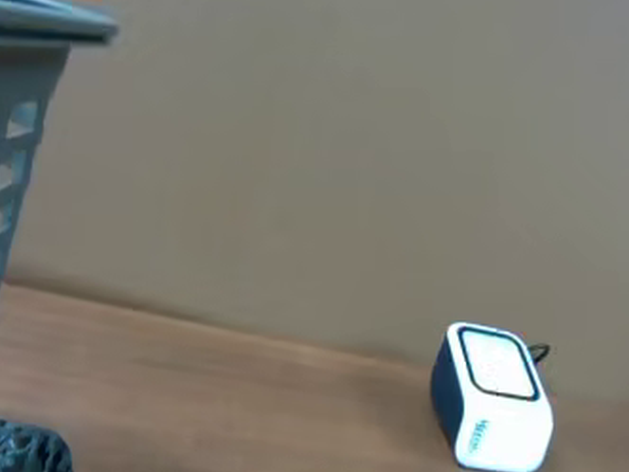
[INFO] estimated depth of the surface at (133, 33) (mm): 569
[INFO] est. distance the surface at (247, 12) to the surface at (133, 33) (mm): 102
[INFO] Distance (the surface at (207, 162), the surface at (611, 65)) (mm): 413
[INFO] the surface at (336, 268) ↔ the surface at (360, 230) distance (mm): 48
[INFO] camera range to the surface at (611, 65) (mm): 594
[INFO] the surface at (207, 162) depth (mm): 609
